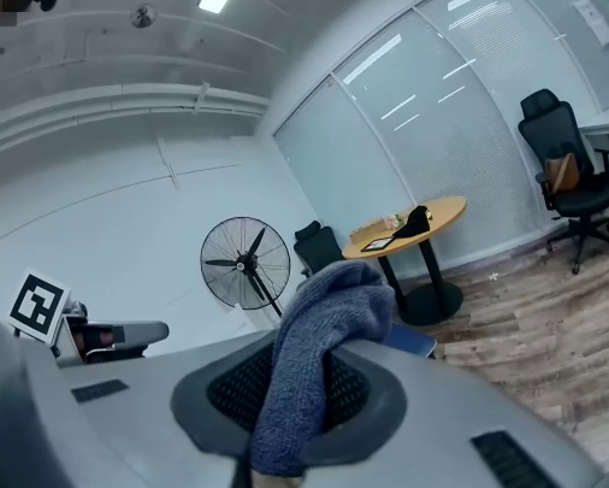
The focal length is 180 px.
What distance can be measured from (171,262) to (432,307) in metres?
2.110

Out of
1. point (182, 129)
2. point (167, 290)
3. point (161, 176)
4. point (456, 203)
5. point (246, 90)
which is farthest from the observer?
point (246, 90)

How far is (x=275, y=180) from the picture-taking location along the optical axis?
7.500ft

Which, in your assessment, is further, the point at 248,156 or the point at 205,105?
the point at 248,156

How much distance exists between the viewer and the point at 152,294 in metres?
1.082

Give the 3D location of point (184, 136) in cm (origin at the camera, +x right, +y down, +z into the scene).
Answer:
(-131.9, -118.4, 159.9)

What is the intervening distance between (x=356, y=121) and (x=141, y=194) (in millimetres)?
2120

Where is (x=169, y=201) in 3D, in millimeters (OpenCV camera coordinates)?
(-1192, -366, 1349)

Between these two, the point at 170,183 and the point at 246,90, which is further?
the point at 246,90

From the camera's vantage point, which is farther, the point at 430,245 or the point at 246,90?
the point at 246,90

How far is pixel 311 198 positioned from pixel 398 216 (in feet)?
4.052

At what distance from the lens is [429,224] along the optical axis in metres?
0.897

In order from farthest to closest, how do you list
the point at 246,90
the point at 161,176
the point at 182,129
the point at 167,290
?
1. the point at 246,90
2. the point at 182,129
3. the point at 161,176
4. the point at 167,290

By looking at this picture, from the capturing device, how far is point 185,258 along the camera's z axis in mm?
1338

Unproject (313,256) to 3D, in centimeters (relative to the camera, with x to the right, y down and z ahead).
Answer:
(10.4, 14.0, 209.9)

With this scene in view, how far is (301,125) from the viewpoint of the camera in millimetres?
1915

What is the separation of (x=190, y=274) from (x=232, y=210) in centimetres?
76.3

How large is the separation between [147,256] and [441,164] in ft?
8.373

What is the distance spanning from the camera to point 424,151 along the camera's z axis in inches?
53.68

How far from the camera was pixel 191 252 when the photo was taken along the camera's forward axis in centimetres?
138.5

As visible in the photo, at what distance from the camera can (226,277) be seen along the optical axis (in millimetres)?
1411

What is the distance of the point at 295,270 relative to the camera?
2116 millimetres

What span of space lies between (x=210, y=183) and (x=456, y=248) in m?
2.531
